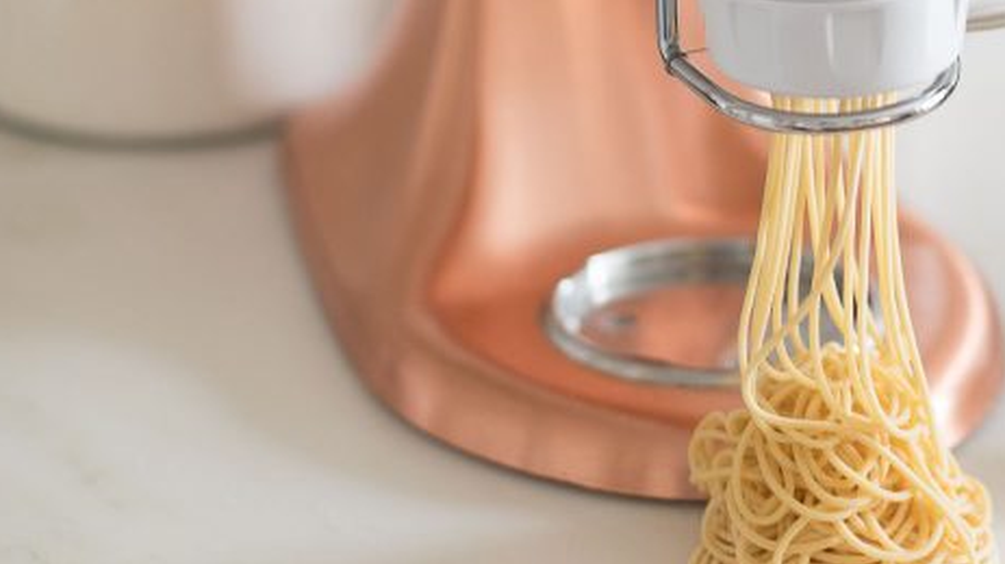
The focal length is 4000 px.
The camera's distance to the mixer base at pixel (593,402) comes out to 107.1 cm.
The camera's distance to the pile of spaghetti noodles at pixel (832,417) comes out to 101.5 cm.
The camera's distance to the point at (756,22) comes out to 94.9 cm.
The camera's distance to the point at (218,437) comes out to 109.6 cm.
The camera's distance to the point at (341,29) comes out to 129.4 cm.
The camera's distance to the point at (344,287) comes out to 115.3 cm.
